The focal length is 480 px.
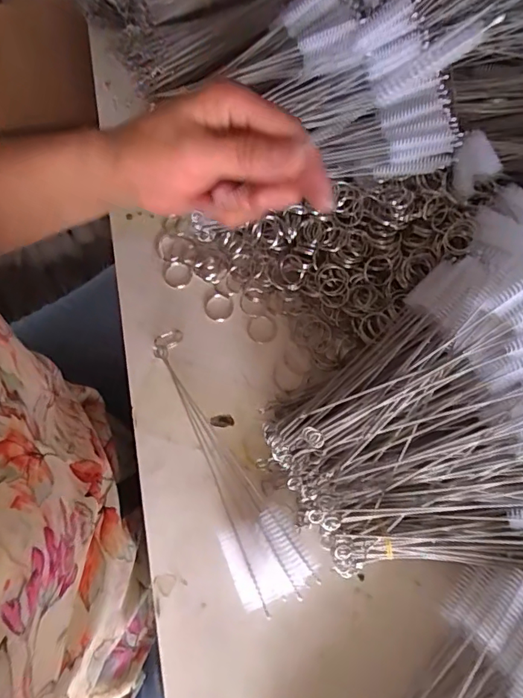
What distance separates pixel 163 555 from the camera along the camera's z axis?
341 millimetres

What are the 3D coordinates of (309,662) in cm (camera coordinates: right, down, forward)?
(3.1, 20.1, 31.8)

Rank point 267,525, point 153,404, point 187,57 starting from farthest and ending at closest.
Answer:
1. point 187,57
2. point 153,404
3. point 267,525

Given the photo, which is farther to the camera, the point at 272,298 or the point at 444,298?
the point at 272,298

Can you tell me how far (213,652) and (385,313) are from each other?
266 mm

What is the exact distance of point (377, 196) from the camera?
399 millimetres

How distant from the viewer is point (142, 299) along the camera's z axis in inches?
16.09

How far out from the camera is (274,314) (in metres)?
0.406

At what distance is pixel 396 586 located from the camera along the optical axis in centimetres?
33.7

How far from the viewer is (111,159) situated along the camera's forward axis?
257 mm

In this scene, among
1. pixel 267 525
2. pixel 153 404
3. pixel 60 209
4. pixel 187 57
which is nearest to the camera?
pixel 60 209

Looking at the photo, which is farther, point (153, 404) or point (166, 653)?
point (153, 404)

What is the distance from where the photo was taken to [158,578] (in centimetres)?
33.6

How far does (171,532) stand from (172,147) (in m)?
0.255

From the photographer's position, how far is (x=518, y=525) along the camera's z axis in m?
0.312

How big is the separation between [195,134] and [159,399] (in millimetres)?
210

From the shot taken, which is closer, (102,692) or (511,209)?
(102,692)

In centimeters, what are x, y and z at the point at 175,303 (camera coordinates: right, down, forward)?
(-7.3, -3.9, 40.8)

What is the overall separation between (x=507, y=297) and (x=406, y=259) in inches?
3.86

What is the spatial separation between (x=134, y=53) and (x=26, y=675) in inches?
19.28

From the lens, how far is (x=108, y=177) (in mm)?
264

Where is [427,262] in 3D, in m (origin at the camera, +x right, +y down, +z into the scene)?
(0.135, -0.070, 0.387)

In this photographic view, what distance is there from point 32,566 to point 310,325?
0.852 feet
